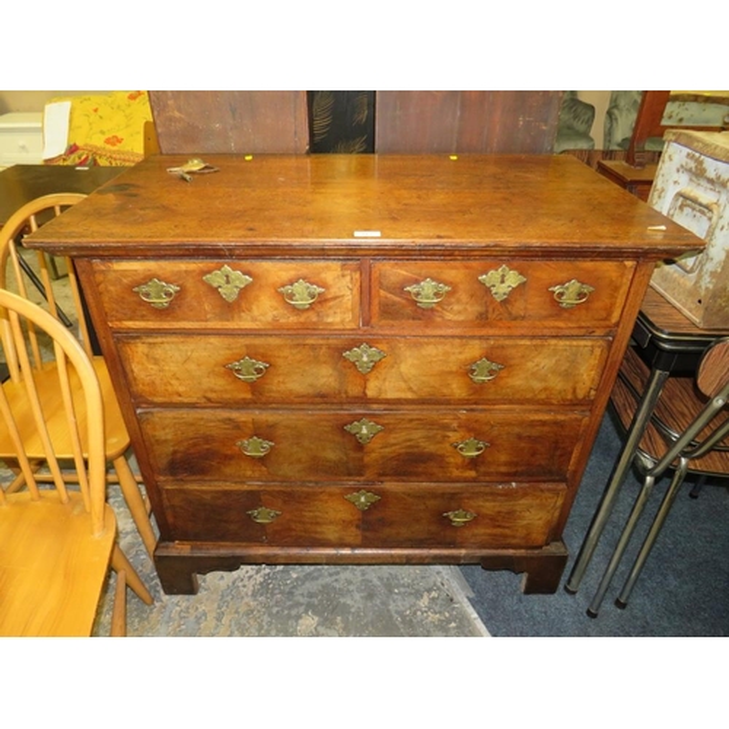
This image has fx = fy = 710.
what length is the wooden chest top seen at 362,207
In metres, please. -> 1.044 metres.
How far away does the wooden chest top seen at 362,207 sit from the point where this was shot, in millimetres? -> 1125 millimetres.
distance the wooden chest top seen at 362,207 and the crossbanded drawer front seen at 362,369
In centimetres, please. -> 25.9 centimetres.
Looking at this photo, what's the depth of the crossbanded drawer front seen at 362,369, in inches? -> 45.5 inches.
